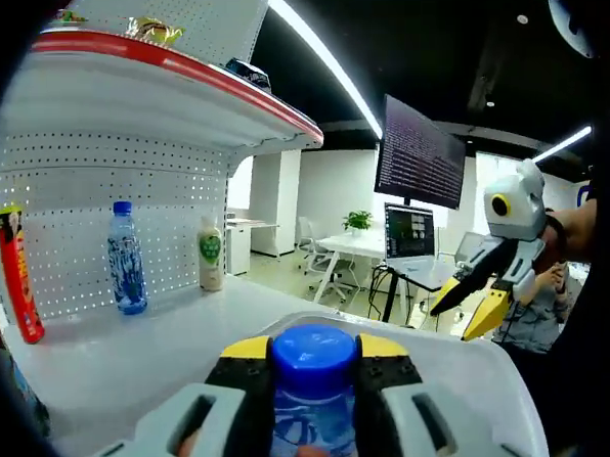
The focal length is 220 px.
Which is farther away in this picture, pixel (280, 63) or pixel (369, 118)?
Pixel (369, 118) is the farther one.
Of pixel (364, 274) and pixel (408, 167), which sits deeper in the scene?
Pixel (364, 274) is further away.
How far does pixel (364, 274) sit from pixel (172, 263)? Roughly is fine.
It comes to 279 cm.
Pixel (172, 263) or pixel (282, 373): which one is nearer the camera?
The nearer one is pixel (282, 373).
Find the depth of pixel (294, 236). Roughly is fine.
About 491 cm from the camera.
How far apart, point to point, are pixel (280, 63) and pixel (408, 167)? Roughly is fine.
275 cm or so.
